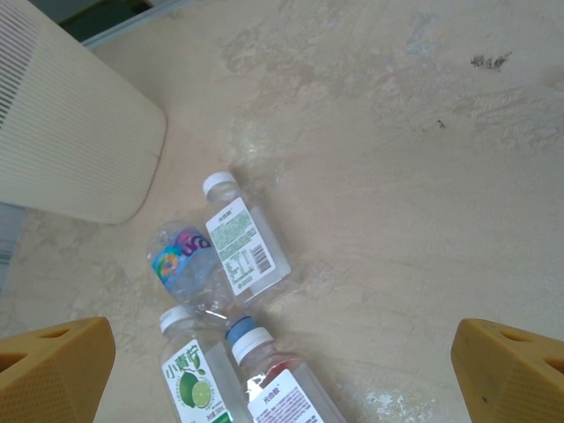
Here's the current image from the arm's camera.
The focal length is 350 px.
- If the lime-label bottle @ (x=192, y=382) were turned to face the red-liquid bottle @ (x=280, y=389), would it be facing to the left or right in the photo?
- right
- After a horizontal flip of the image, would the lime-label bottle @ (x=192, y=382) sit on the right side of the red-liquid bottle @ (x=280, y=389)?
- yes
